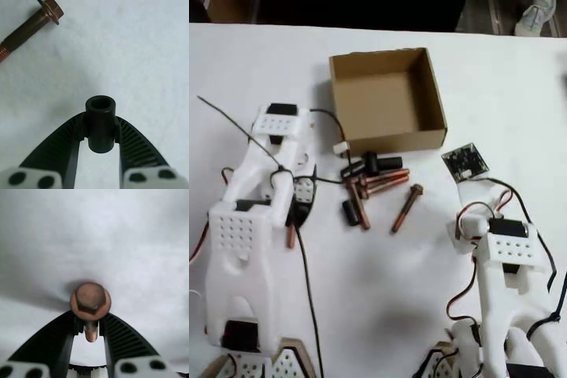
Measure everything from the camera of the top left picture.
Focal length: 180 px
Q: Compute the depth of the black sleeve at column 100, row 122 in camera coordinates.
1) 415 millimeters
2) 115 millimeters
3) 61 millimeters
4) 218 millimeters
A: 2)
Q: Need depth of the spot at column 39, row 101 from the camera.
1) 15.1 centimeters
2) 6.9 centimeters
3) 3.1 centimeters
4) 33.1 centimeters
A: 1)
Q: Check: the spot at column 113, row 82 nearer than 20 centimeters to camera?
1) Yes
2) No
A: 1)
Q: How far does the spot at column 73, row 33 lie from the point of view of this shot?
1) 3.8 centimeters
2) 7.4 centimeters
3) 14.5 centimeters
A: 3)
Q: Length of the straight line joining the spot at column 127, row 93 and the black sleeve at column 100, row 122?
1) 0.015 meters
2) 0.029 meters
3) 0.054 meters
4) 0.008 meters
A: 3)
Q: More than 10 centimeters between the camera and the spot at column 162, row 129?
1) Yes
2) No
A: 1)
